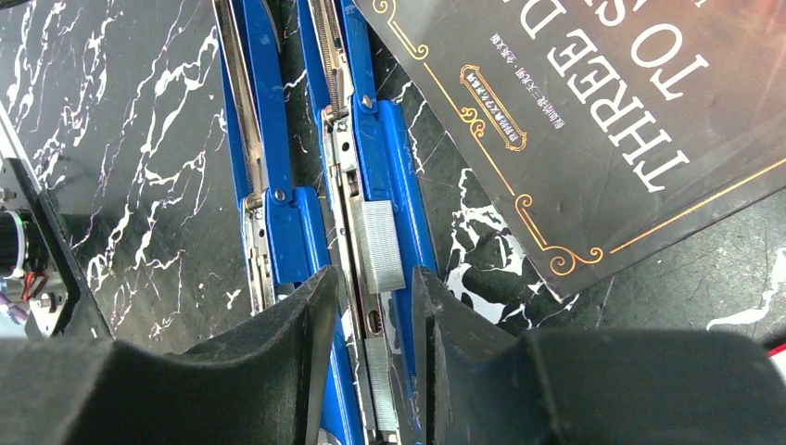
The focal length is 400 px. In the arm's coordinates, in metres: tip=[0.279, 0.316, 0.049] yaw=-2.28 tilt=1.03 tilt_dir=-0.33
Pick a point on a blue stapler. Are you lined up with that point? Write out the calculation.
Blue stapler: pixel (369, 413)
Spot straight below the gripper: (377, 273)
Offset right in the picture ≈ -0.006 m
Offset up in the picture ≈ -0.053 m
Picture right, in the arm's axes = (cos(yaw), sin(yaw)) = (cos(-2.28), sin(-2.28)) = (-0.651, -0.759)
Picture up, in the arm's axes = (-sin(yaw), cos(yaw)) = (0.759, -0.651)
Move = offset right × picture right + offset up × picture up = -0.006 × (-0.651, -0.759) + (-0.053) × (0.759, -0.651) = (-0.036, 0.039) m
Target = tip + move = (0.279, 0.316) + (-0.036, 0.039) = (0.243, 0.355) m
Length of the move = √((-0.036)² + 0.039²) = 0.053 m
Lined up (within 0.02 m)? 0.053 ≥ 0.02, so no
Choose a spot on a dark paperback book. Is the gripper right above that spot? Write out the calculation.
Dark paperback book: pixel (607, 102)
Spot straight below the gripper: (377, 273)
Offset right in the picture ≈ 0.078 m
Offset up in the picture ≈ 0.056 m
Picture right, in the arm's axes = (cos(yaw), sin(yaw)) = (cos(-2.28), sin(-2.28)) = (-0.651, -0.759)
Picture up, in the arm's axes = (-sin(yaw), cos(yaw)) = (0.759, -0.651)
Move = offset right × picture right + offset up × picture up = 0.078 × (-0.651, -0.759) + 0.056 × (0.759, -0.651) = (-0.008, -0.096) m
Target = tip + move = (0.279, 0.316) + (-0.008, -0.096) = (0.271, 0.220) m
Length of the move = √((-0.008)² + (-0.096)²) = 0.096 m
Lined up (within 0.02 m)? 0.096 ≥ 0.02, so no
